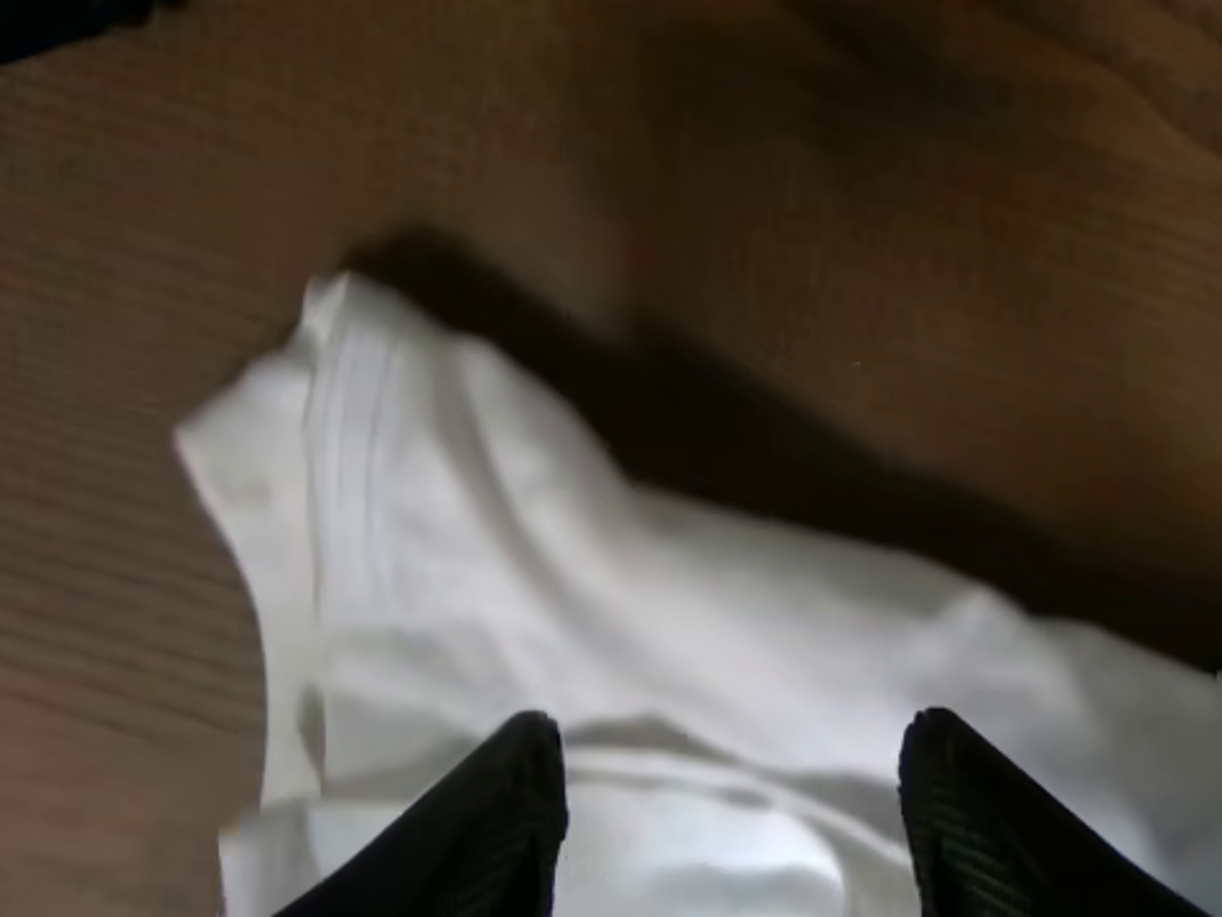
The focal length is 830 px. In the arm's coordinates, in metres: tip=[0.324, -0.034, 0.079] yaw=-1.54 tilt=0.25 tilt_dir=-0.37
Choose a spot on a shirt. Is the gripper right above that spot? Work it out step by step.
Shirt: at (675, 612)
Where the gripper would land: (695, 540)
Error right in the picture ≈ -0.004 m
Error up in the picture ≈ -0.016 m
Picture right, in the arm's axes = (cos(yaw), sin(yaw)) = (cos(-1.54), sin(-1.54)) = (0.031, -1.000)
Picture up, in the arm's axes = (-sin(yaw), cos(yaw)) = (1.000, 0.031)
Move = error right × picture right + error up × picture up = -0.004 × (0.031, -1.000) + (-0.016) × (1.000, 0.031) = (-0.016, 0.004) m
Goal = tip + move = (0.324, -0.034) + (-0.016, 0.004) = (0.308, -0.030) m
Distance to move = √((-0.016)² + 0.004²) = 0.016 m
Lined up (within 0.02 m)? 0.016 < 0.02, so yes
